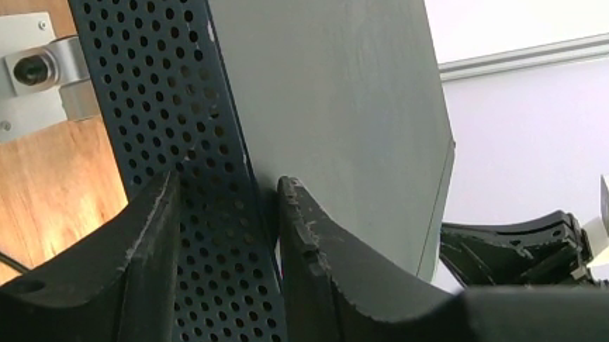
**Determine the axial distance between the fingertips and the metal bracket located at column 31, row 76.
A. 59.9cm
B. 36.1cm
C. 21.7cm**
C. 21.7cm

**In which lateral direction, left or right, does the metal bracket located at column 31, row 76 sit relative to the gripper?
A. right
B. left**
B. left

